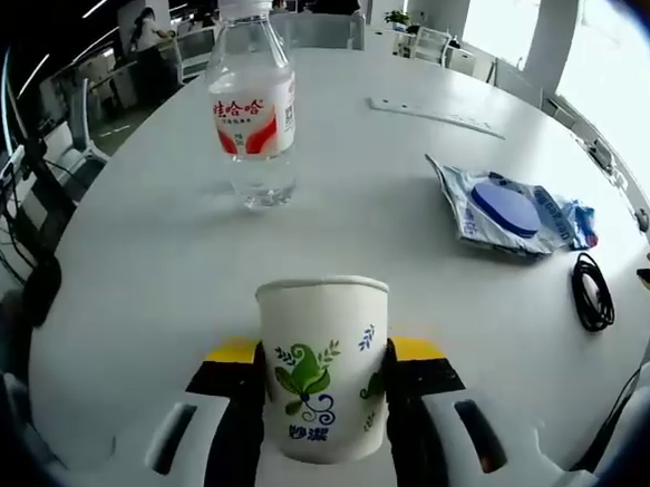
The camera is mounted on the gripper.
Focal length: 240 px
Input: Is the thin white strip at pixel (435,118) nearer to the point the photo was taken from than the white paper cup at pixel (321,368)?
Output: no
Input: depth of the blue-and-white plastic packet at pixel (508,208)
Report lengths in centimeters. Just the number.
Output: 19.5
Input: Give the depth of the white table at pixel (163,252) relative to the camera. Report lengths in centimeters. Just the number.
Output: 17.5
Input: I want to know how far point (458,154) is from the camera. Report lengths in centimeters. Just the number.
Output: 27.5
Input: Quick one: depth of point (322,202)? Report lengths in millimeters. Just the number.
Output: 210
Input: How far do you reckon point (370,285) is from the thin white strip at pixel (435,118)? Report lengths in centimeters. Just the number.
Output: 37.6
